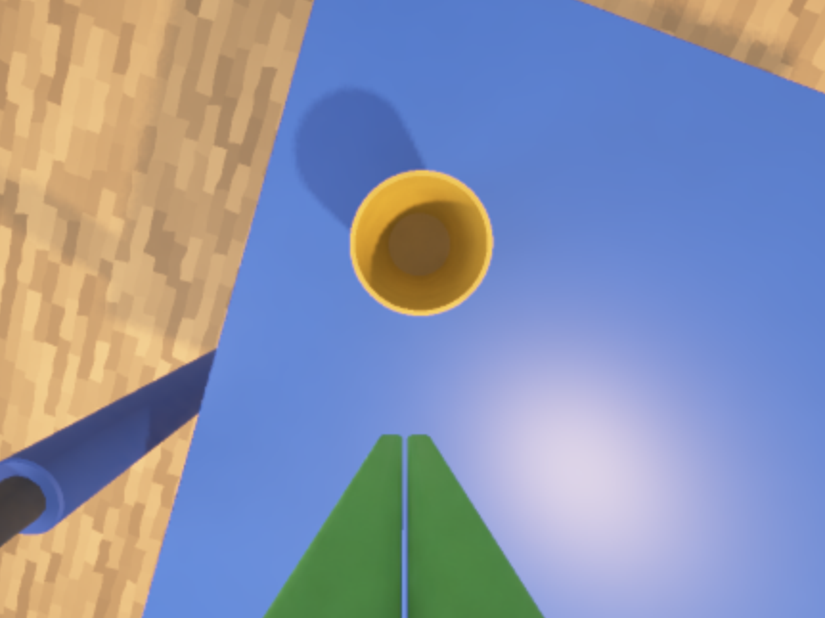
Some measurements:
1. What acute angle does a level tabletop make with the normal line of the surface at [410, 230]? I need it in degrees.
89
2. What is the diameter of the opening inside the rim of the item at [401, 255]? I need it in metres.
0.091
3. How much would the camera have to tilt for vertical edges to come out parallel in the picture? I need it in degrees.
82
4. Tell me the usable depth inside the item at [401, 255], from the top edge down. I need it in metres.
0.113
